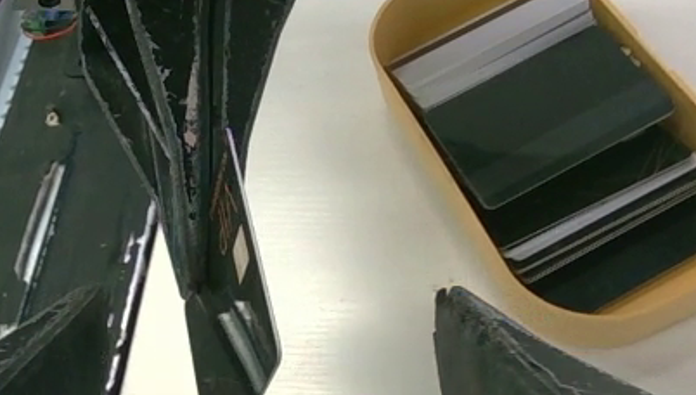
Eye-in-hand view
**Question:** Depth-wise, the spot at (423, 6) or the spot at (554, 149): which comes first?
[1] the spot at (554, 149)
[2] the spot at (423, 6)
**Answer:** 1

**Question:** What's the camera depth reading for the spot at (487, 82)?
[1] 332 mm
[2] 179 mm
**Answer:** 1

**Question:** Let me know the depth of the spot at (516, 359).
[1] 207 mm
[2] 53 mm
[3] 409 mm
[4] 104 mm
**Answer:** 4

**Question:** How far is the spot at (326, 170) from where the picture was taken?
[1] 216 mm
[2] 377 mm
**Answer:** 2

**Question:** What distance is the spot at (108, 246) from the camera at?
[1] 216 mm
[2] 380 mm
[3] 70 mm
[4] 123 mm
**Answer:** 2

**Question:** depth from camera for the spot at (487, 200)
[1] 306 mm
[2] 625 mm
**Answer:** 1

